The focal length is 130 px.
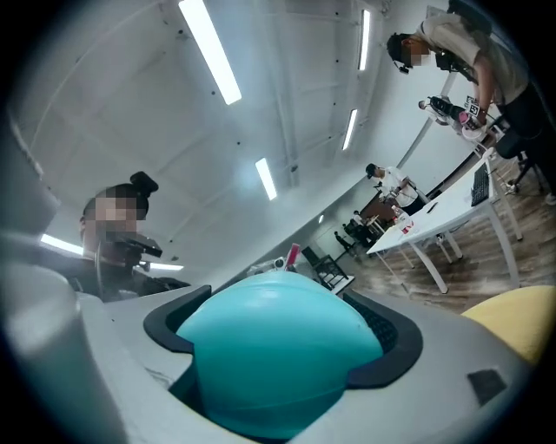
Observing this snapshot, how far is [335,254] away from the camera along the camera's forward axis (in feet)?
19.48

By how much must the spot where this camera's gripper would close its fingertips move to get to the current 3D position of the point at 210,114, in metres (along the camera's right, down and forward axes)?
(-1.161, -1.945, 1.699)

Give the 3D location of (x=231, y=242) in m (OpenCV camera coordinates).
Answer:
(-1.656, 0.766, 4.655)

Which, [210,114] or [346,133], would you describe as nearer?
[210,114]

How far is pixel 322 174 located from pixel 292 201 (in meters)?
1.69

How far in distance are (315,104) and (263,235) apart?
4.03 m

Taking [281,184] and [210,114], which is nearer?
[210,114]

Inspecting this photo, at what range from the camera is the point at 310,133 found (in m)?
3.20

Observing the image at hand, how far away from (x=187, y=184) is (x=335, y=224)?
6.27 meters

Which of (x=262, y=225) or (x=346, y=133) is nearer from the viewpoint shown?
(x=346, y=133)

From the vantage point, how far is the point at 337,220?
6302 mm

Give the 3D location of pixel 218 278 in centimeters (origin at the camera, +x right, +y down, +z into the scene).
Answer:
(-195.7, 193.1, 401.9)

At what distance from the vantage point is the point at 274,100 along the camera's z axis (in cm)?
210.5

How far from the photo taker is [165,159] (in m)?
1.93

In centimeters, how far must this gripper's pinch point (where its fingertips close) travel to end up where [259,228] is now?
435.2

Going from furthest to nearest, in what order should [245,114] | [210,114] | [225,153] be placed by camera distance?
[225,153]
[245,114]
[210,114]

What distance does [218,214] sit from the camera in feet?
12.97

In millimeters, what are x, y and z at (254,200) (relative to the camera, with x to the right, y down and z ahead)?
(-772, -710, 4418)

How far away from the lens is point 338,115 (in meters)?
3.06

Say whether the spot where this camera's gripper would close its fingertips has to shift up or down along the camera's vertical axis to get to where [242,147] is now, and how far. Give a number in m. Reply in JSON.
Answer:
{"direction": "up", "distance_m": 1.724}

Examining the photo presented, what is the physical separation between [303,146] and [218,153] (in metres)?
2.33

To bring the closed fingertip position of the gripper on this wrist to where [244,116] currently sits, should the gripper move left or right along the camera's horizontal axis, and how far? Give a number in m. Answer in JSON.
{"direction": "left", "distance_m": 0.622}

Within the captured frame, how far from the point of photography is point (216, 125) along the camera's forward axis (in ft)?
6.62

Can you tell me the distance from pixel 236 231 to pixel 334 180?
4.08 meters

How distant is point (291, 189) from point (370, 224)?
12.132 feet

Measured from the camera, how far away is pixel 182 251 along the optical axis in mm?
3943

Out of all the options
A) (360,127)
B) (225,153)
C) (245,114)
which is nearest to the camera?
(245,114)
